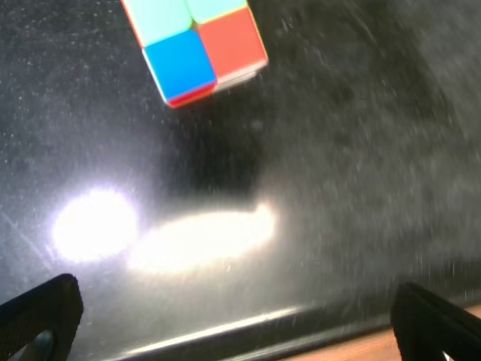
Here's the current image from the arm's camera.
Prompt: To center the gripper on the cube at column 193, row 45, go left or right?
a: right
b: left
Response: b

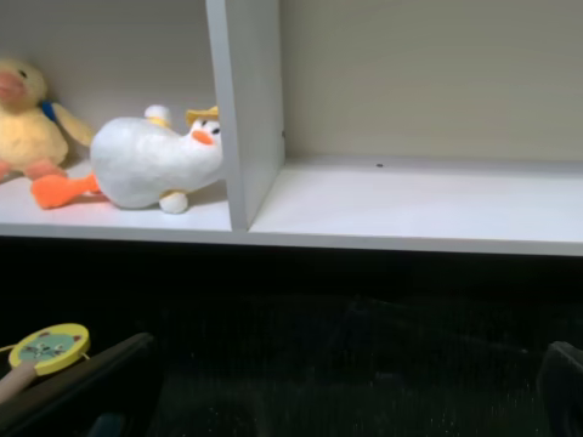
Prompt: To center the gripper on the yellow duck at column 16, row 115, go left or right?
a: right
b: left
Response: b

